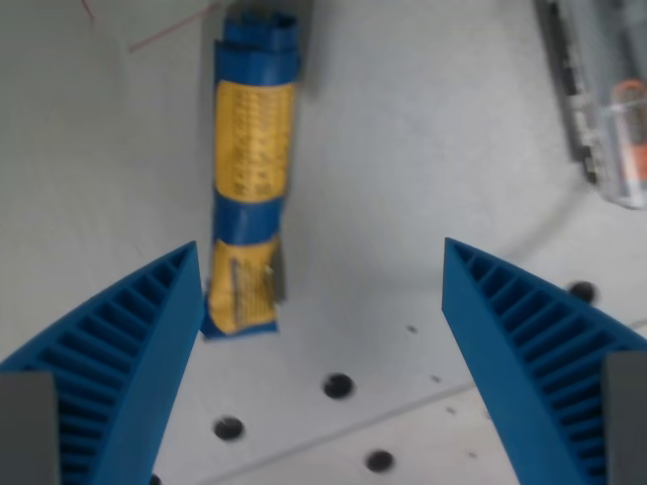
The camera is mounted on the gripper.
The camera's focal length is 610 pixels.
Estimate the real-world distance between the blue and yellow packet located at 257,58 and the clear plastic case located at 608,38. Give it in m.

0.15 m.

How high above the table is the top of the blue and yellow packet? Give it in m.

0.04 m.

